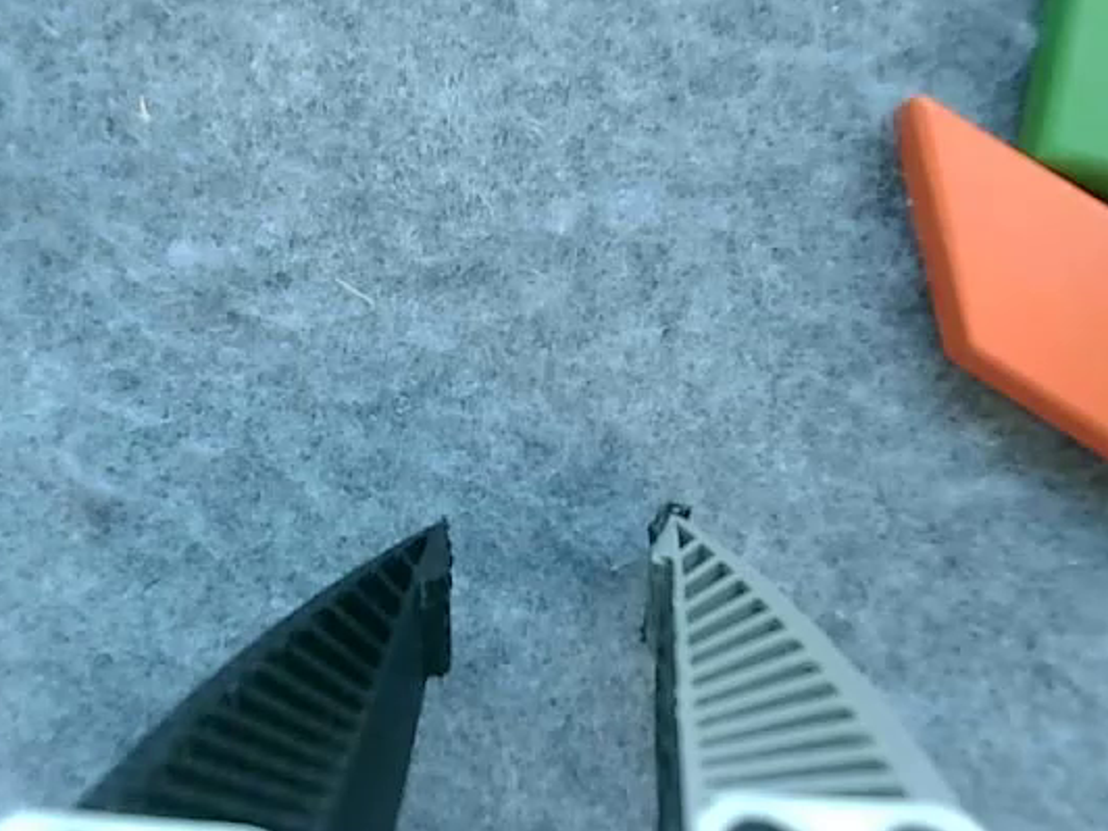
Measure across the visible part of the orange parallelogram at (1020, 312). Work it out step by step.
Actual size ≈ 2.5 cm
Edges: (979, 378), (1092, 198)
Size in pixels = √((1092 − 979)² + (378 − 198)²) = 213 px
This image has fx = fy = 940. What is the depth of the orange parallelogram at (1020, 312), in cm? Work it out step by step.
Depth = focal length × actual size / size in pixels = 940 × 2.5 / 213 = 11.0 cm
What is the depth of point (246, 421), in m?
0.134
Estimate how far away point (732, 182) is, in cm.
13.0
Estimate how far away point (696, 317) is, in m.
0.130
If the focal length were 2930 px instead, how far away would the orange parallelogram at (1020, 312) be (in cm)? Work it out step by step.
Depth = focal length × actual size / size in pixels = 2930 × 2.5 / 213 = 34.4 cm
